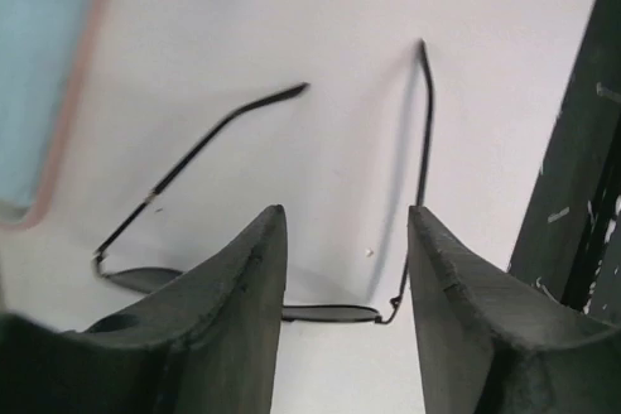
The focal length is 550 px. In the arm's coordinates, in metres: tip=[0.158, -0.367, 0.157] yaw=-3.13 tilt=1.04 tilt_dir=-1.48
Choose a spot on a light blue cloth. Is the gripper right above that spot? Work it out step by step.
Light blue cloth: at (32, 24)
Going straight down, the gripper lands at: (384, 227)
Offset right in the picture ≈ -0.210 m
Offset up in the picture ≈ 0.121 m
Picture right, in the arm's axes = (cos(yaw), sin(yaw)) = (cos(-3.13), sin(-3.13)) = (-1.000, -0.012)
Picture up, in the arm's axes = (-sin(yaw), cos(yaw)) = (0.012, -1.000)
Move = offset right · picture right + offset up · picture up = -0.210 · (-1.000, -0.012) + 0.121 · (0.012, -1.000) = (0.211, -0.118) m
Target = tip + move = (0.158, -0.367) + (0.211, -0.118) = (0.369, -0.485) m
Distance to move = √(0.211² + (-0.118)²) = 0.242 m
Lined up (within 0.02 m)? 0.242 ≥ 0.02, so no
